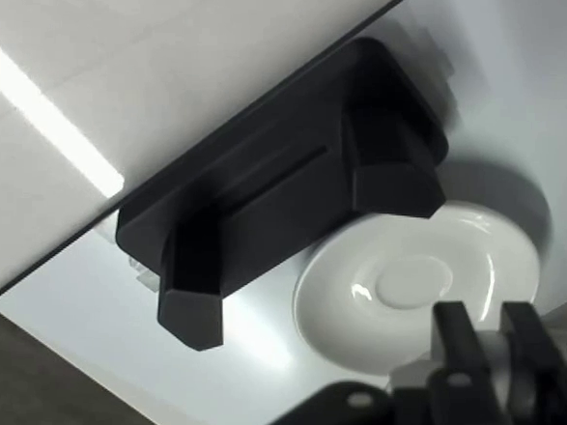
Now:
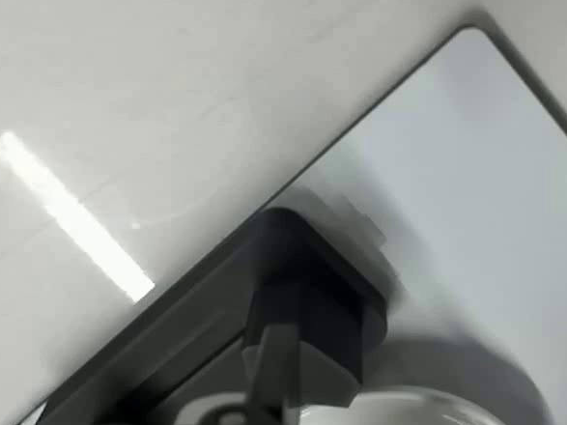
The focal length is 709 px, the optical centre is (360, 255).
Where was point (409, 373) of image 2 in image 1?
[453, 186]
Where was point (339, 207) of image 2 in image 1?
[420, 40]
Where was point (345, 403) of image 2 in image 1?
[421, 215]
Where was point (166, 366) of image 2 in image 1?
[247, 179]
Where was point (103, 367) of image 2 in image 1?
[191, 179]
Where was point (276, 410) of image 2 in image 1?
on the gripper
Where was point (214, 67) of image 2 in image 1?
out of view
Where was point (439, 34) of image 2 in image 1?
out of view
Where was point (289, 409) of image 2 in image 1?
on the gripper
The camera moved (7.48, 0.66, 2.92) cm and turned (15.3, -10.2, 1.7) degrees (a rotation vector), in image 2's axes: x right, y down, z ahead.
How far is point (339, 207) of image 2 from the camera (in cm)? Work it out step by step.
In image 1: (420, 40)
Lens distortion: small
With the camera's turn undone = (420, 40) rotated by (-15.3, 10.2, -1.7) degrees = (542, 229)
Parallax in x = 542 - 339 = 203 px
Pixels from centre = 542 - 360 = 182 px
Depth = (focal length × move right - pixels from centre × move ahead) / parallax = (709 × 7.48 - 182 × 2.92) / 203 = (5303.32 - 531.44) / 203 = 4771.88 / 203 = 23.5 cm
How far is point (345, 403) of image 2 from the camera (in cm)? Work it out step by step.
In image 1: (421, 215)
Lens distortion: small
With the camera's turn undone = (421, 215) rotated by (-15.3, 10.2, -1.7) degrees = (557, 405)
Parallax in x = 557 - 345 = 212 px
Pixels from centre = 557 - 360 = 197 px
Depth = (focal length × move right - pixels from centre × move ahead) / parallax = (709 × 7.48 - 197 × 2.92) / 212 = (5303.32 - 575.24) / 212 = 4728.08 / 212 = 22.3 cm
